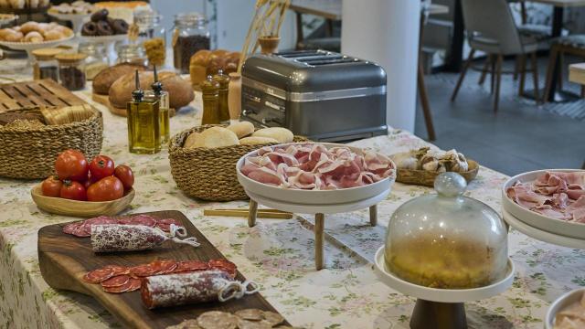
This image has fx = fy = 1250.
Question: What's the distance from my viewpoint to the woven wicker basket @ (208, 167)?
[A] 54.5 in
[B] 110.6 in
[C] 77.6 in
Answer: B

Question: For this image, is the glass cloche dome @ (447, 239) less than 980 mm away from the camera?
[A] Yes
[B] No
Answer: B

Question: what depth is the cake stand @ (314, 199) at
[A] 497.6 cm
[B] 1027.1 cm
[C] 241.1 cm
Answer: C

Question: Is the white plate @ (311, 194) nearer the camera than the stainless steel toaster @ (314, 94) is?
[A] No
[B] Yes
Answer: B

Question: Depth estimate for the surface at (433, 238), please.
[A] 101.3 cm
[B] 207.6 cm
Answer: B

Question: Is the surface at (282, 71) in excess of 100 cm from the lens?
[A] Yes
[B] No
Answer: A

